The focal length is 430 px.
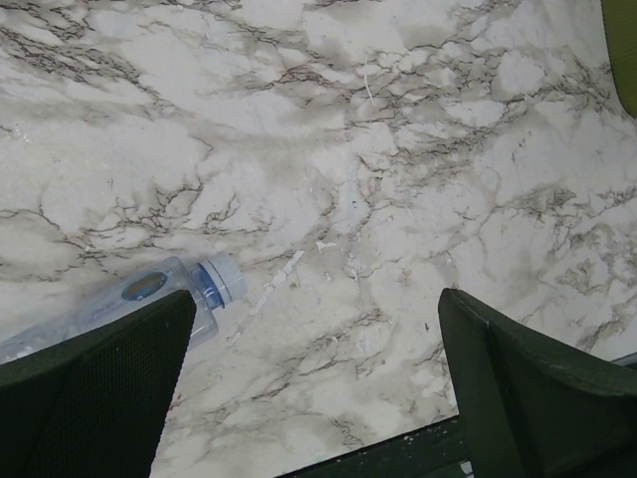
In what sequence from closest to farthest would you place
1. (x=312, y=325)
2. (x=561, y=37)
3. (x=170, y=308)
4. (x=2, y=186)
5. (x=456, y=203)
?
(x=170, y=308) → (x=2, y=186) → (x=312, y=325) → (x=456, y=203) → (x=561, y=37)

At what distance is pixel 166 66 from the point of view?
0.947 feet

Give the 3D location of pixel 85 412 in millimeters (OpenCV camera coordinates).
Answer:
(-46, 34, 86)

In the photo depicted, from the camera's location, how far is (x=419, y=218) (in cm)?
38.2

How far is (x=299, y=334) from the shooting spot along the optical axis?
1.100ft

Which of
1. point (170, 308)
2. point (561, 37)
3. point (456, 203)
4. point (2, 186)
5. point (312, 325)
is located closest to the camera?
point (170, 308)

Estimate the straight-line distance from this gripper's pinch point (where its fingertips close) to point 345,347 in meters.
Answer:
0.22

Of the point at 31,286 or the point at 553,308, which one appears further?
the point at 553,308

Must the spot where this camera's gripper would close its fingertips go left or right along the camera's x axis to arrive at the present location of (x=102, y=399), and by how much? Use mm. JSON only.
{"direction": "left", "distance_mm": 45}

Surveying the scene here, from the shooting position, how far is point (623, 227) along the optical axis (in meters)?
0.52

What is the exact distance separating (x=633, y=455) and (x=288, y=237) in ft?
0.93

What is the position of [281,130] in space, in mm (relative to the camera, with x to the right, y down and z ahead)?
(-27, -81, 324)

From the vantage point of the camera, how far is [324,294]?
34.4 centimetres

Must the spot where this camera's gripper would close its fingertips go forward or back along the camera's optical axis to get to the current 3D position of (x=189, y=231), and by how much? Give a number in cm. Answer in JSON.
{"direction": "forward", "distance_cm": 14.9}

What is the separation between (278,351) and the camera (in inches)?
12.94

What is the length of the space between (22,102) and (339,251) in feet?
0.75

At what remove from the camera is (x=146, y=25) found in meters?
0.28

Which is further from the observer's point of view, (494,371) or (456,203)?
(456,203)

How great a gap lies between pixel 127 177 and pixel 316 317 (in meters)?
0.17

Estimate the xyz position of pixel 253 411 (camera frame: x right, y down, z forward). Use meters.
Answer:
(-0.048, 0.129, 0.321)

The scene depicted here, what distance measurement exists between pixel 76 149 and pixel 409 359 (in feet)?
1.00

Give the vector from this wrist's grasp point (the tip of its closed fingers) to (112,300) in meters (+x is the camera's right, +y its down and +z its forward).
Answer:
(-0.128, 0.018, 0.126)

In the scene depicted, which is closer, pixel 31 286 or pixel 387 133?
pixel 31 286

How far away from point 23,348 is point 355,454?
0.26m

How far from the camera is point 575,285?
48.2 centimetres

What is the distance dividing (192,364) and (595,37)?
1.805ft

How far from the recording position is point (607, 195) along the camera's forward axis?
1.650 ft
